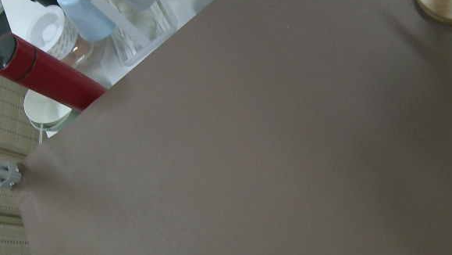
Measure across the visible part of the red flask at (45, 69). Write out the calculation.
Real size ≈ 6.0 cm
Opposite edges: (32, 90), (53, 57)
Apparent size = √((53 − 32)² + (90 − 57)²) = 39 px
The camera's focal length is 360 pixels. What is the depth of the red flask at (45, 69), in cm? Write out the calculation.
Distance from the camera = focal length × real size ÷ apparent size = 360 × 6.0 ÷ 39 = 55.4 cm
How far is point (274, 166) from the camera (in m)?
0.445
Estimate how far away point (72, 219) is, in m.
0.544
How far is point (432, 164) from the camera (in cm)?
38.0
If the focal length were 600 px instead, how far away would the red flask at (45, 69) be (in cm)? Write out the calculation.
Distance from the camera = focal length × real size ÷ apparent size = 600 × 6.0 ÷ 39 = 92.3 cm
